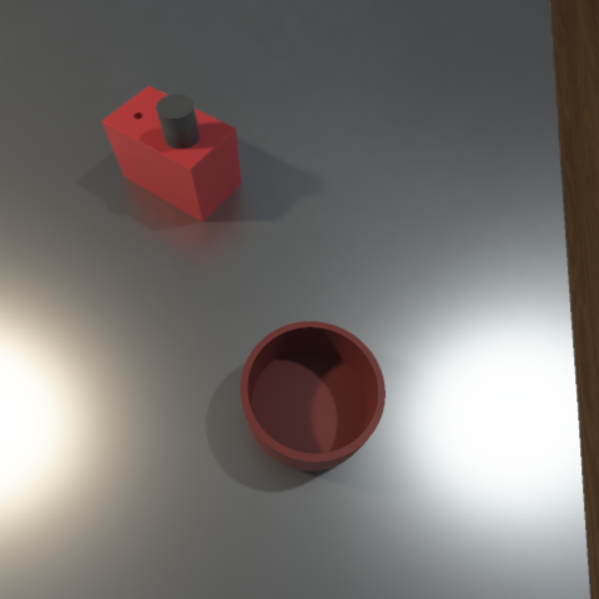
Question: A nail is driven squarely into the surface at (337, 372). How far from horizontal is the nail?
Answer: 90°

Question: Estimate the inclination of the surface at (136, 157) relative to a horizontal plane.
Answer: 90°

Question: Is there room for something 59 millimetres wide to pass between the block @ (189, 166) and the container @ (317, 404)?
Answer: yes

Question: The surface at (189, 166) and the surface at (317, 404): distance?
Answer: 170 millimetres

